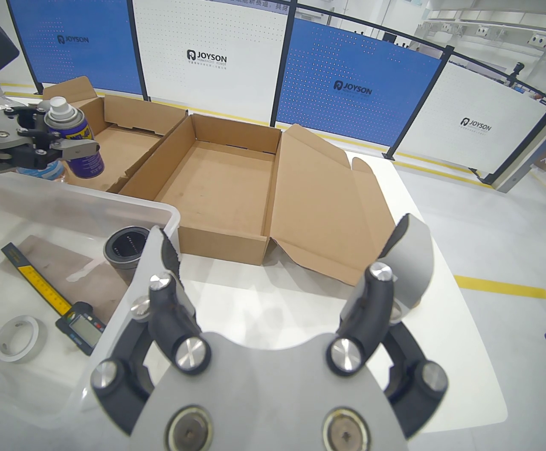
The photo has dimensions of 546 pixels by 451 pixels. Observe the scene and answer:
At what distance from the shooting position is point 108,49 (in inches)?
75.90

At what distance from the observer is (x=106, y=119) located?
467 mm

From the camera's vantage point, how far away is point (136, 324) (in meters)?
0.074

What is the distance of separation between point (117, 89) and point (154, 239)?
315.4cm

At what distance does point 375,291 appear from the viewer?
75mm

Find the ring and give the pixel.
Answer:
(19, 338)

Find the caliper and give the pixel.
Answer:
[46, 291]

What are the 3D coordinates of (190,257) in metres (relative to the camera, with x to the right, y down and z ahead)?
(-0.122, 0.059, 0.298)

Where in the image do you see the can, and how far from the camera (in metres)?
(87,159), 0.248 metres

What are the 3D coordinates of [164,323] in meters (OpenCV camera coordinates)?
(-0.036, 0.035, 0.066)

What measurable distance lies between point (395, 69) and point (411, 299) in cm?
250.8

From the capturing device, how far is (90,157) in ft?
0.820

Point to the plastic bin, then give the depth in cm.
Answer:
(85, 201), 23.4 cm

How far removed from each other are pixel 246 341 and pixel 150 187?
0.936ft

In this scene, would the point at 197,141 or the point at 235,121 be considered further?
the point at 197,141

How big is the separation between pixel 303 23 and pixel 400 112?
1295 millimetres

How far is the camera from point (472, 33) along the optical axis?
2057 millimetres

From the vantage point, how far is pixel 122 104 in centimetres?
45.2

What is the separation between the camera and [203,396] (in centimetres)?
5.0

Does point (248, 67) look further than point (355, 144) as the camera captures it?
No

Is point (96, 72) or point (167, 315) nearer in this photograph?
point (167, 315)
